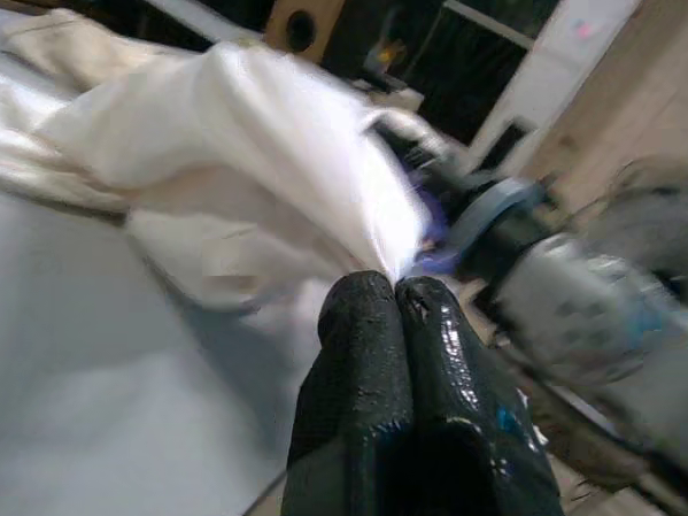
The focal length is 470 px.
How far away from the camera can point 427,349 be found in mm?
67

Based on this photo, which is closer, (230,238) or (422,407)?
(422,407)

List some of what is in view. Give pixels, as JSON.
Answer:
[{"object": "white cloth", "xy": [246, 154]}]

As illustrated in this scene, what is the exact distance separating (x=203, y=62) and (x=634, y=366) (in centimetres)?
24.4

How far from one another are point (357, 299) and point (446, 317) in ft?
0.049

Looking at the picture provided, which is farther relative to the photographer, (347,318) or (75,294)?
(75,294)

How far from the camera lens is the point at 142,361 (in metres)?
0.256

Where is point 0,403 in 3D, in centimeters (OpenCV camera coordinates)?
(-14.3, 6.1, 19.7)

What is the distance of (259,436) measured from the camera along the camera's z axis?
256 millimetres

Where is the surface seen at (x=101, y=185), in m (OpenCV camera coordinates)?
(-0.177, -0.053, 0.341)

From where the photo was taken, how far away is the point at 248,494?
0.226 m

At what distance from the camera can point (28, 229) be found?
0.965 feet

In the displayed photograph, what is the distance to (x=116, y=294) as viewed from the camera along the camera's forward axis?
285mm

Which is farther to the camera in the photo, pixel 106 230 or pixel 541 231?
pixel 106 230

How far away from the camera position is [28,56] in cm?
50.6

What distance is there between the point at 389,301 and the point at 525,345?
186 mm

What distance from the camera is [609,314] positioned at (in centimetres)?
21.0
